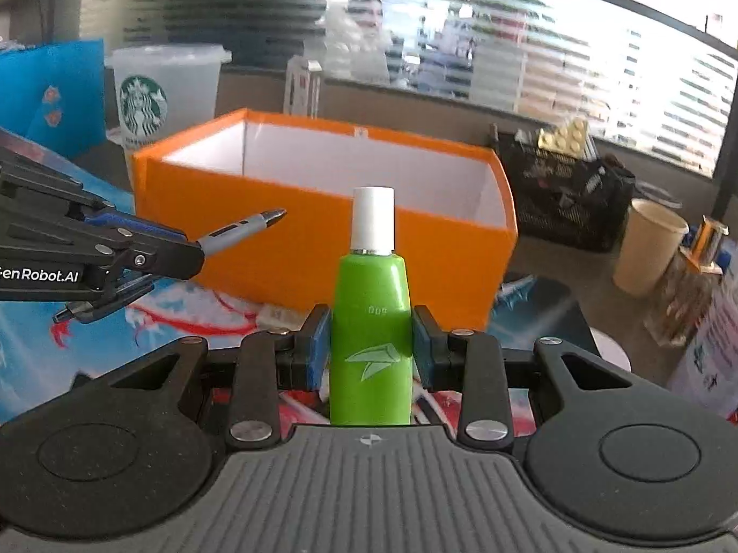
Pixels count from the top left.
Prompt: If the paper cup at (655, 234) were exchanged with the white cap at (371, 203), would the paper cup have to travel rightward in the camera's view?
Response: no

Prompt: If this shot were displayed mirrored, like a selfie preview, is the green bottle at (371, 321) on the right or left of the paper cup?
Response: right

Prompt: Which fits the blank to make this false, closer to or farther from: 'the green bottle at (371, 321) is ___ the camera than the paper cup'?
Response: farther from

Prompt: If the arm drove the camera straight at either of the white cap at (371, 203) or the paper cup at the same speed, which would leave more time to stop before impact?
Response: the paper cup

